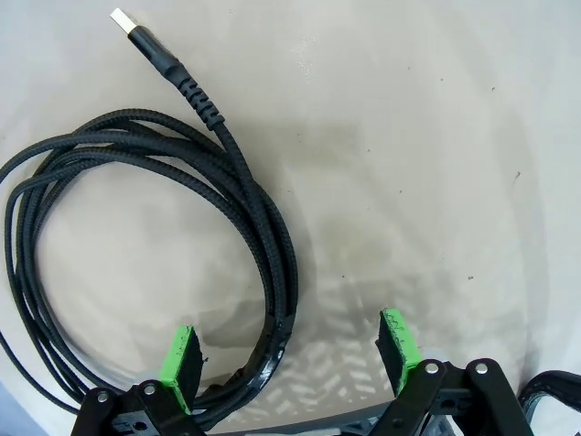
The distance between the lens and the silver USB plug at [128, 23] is 10 cm.
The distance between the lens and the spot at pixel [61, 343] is 15 cm.
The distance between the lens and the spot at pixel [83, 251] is 13 cm.
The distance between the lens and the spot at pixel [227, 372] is 16 cm.
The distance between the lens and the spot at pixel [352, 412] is 18 cm.
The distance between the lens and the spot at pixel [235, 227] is 13 cm.
